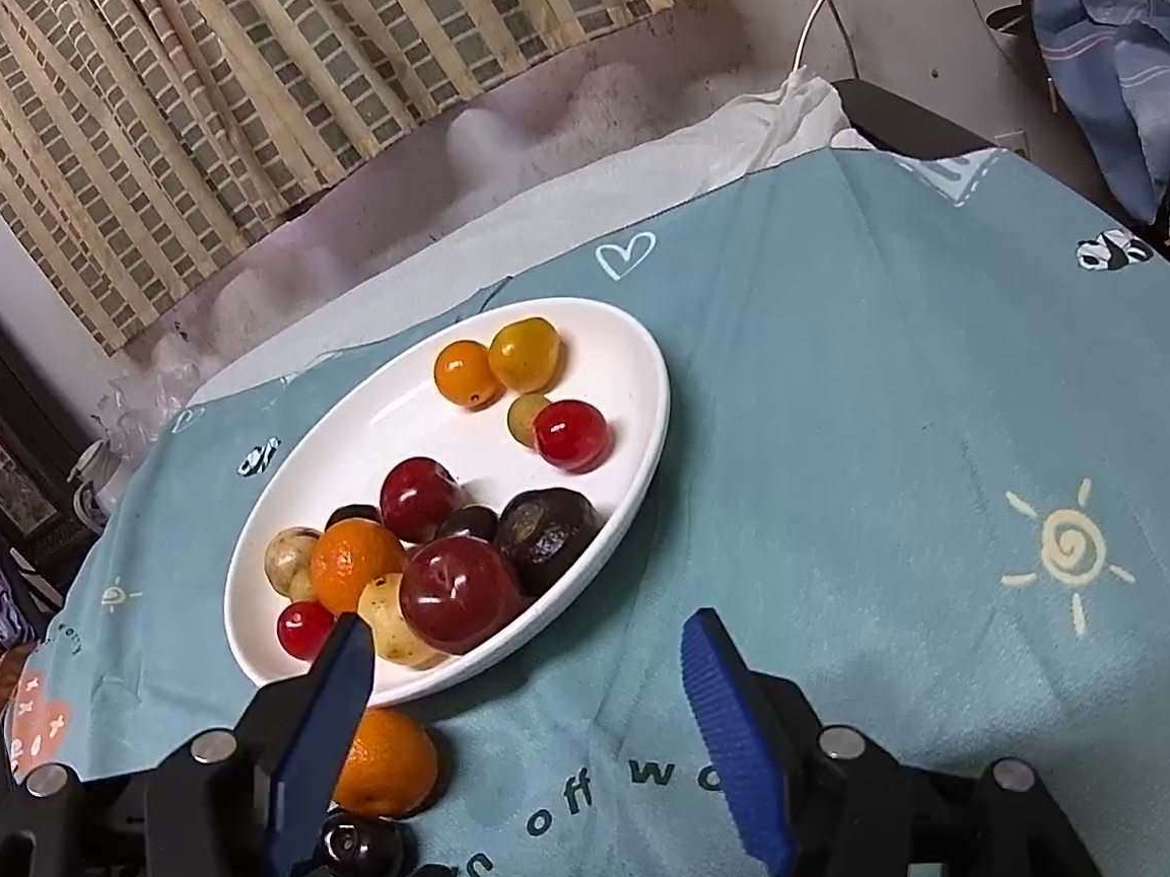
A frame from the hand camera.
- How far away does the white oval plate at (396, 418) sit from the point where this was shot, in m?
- 0.390 meters
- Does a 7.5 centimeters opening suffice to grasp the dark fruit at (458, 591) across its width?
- yes
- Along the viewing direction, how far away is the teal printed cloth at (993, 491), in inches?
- 5.9 inches
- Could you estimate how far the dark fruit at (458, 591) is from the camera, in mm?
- 200 millimeters
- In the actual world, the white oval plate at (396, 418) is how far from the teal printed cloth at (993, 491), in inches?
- 13.0 inches
